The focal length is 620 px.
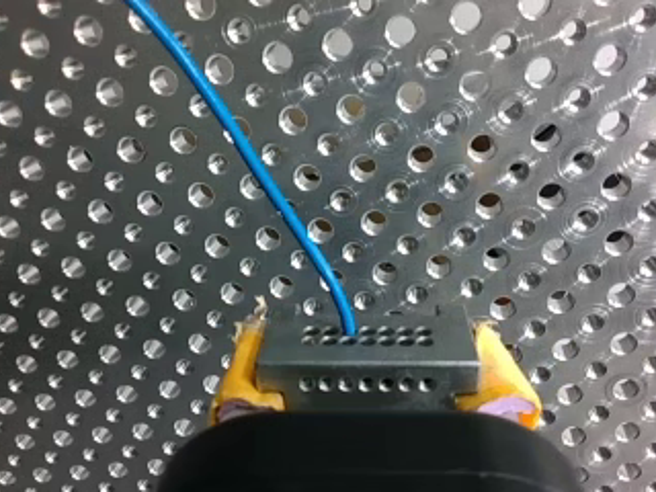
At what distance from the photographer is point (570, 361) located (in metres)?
0.226

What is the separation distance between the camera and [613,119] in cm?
19.1

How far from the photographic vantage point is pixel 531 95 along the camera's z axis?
192 millimetres

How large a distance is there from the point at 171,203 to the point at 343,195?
0.207 feet

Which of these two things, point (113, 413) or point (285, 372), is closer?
point (285, 372)

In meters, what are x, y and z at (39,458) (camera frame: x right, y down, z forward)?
(-0.133, 0.098, 0.292)

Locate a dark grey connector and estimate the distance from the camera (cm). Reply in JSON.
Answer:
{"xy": [367, 363], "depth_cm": 11.1}

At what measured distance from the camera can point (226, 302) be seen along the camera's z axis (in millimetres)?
241

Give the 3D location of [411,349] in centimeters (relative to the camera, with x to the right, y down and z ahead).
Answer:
(1.6, 1.9, 11.5)

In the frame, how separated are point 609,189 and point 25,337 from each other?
23.5cm

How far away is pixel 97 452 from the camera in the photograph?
284 mm

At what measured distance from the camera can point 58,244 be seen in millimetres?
243

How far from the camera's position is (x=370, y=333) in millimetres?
123

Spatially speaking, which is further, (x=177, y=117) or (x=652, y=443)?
(x=652, y=443)

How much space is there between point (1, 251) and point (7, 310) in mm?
26

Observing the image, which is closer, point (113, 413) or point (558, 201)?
point (558, 201)

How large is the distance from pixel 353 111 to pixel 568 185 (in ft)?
0.246

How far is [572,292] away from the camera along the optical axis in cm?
21.5

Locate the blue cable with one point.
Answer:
(259, 169)
